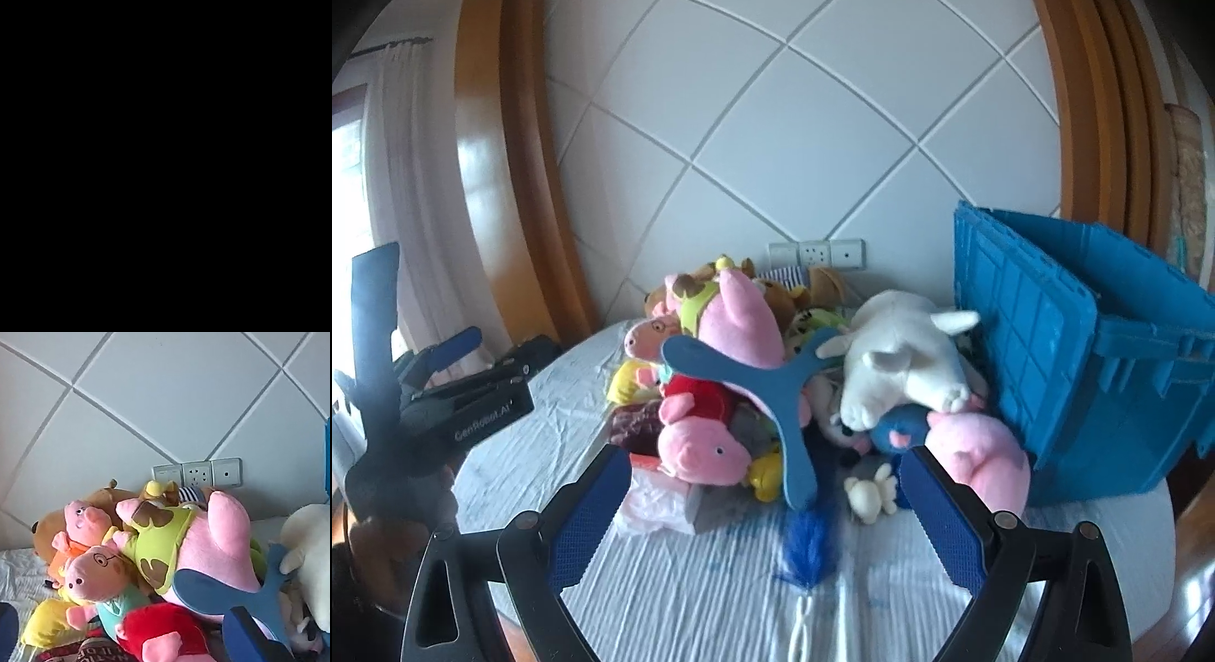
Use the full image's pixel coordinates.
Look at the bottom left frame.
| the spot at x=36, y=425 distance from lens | 79 cm |
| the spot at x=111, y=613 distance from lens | 43 cm |
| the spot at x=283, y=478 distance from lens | 92 cm |
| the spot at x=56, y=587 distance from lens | 65 cm |
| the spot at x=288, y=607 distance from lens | 42 cm |
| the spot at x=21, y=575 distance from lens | 71 cm |
